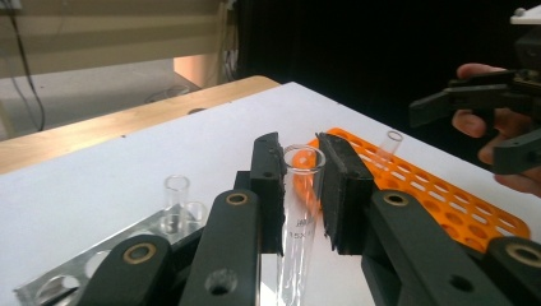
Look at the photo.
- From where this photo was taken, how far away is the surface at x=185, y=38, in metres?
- about 1.637 m
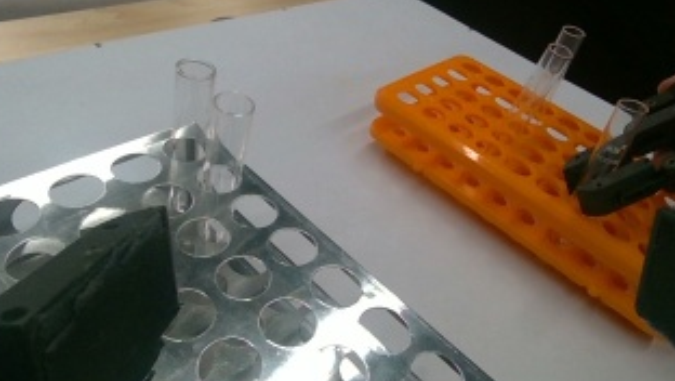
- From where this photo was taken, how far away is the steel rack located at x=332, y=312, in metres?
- about 0.158 m
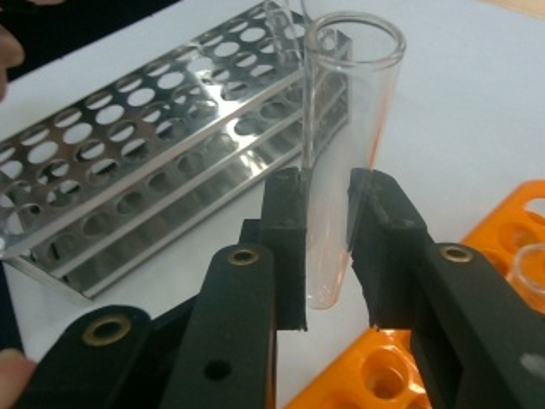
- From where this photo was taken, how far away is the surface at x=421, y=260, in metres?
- about 0.076 m
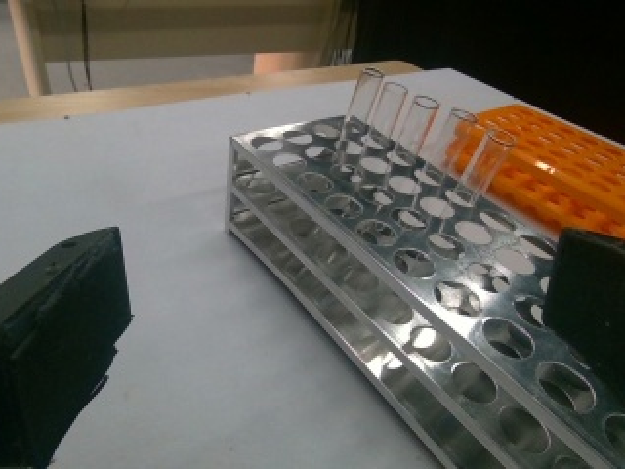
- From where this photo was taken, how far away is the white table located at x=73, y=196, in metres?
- about 0.291 m
